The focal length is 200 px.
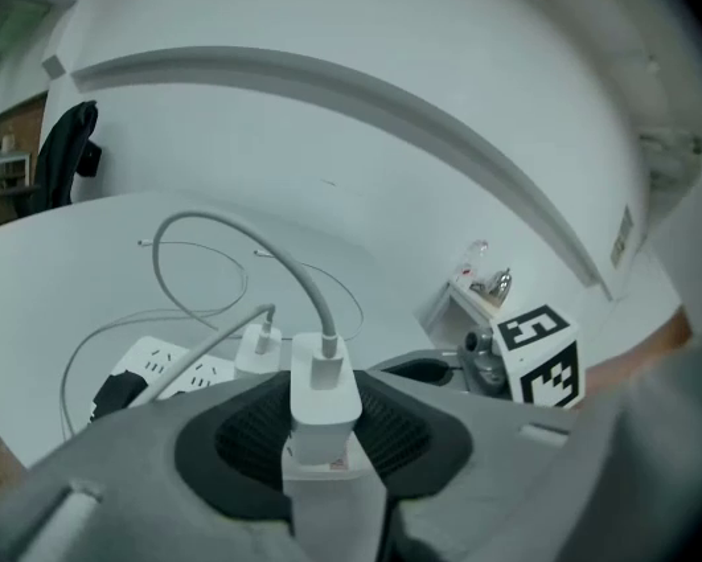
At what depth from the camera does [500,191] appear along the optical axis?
1.01 meters

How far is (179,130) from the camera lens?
27.93 inches

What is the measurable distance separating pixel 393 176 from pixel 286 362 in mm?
1010

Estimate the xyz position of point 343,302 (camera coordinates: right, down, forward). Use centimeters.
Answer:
(-1.6, 4.5, 42.2)

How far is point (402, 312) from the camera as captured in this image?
0.50m

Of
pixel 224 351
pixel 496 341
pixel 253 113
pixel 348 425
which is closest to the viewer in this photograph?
pixel 348 425

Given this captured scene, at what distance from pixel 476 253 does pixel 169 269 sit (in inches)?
54.06

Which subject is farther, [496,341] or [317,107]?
[317,107]

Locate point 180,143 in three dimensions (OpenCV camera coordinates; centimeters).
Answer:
(-94.2, -79.8, 74.4)

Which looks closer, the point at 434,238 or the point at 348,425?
the point at 348,425

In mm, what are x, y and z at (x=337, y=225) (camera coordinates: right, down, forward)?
(-67, -295, 1033)

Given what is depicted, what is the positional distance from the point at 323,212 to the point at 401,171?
1.495 ft

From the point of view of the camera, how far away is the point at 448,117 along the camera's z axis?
28.45 inches

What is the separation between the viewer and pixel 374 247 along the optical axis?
1096 mm

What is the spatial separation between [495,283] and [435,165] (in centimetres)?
76.2

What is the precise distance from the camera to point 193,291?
24.4 centimetres

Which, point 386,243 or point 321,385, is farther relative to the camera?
point 386,243

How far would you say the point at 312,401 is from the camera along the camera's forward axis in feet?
0.26

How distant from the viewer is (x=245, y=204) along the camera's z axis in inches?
36.92

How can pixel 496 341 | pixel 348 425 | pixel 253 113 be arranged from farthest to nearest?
pixel 253 113
pixel 496 341
pixel 348 425

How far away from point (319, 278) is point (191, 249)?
298mm

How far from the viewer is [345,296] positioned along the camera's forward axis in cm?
44.7

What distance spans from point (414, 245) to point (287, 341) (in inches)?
39.34
